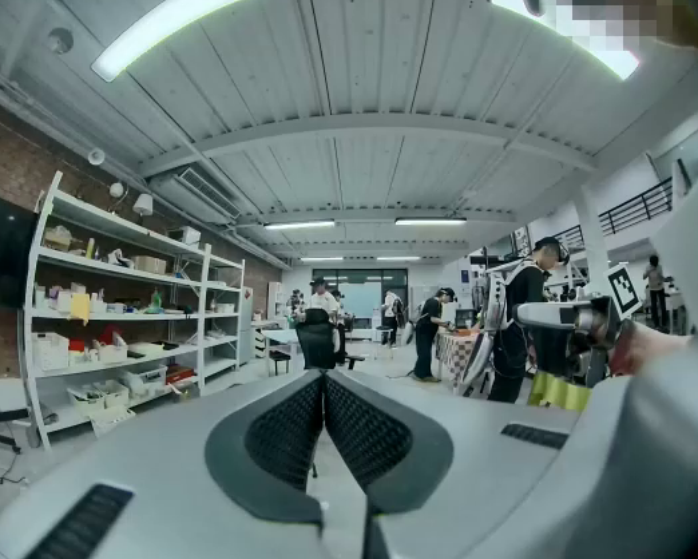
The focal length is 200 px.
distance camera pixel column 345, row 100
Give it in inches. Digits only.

53.9

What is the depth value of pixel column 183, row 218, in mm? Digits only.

2454

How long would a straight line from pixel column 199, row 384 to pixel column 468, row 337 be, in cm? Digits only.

358.6

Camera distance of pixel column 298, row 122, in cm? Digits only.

148.7

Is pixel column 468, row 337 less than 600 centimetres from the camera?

Yes

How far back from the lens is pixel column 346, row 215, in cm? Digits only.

336.4

